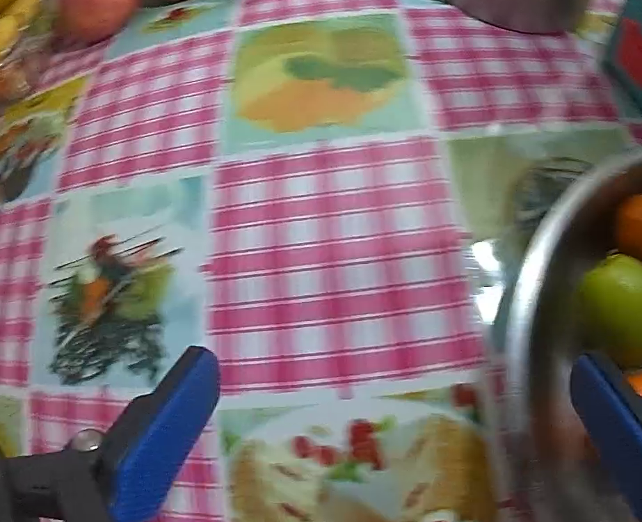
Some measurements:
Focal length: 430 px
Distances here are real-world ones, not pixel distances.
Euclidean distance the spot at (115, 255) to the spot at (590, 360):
0.23 m
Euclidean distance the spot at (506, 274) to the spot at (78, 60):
0.38 m
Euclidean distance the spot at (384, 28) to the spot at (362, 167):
0.12 m
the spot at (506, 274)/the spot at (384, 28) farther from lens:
the spot at (384, 28)
